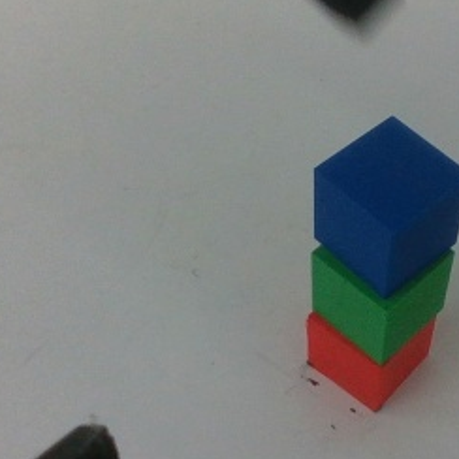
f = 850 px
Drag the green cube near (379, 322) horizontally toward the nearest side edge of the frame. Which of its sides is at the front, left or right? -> right
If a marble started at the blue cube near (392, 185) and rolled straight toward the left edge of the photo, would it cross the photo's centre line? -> yes
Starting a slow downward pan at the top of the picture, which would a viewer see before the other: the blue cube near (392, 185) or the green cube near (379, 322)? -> the blue cube
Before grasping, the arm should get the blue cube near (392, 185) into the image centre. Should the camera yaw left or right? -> right
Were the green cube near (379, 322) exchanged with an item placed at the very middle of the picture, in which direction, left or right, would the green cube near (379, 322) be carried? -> left
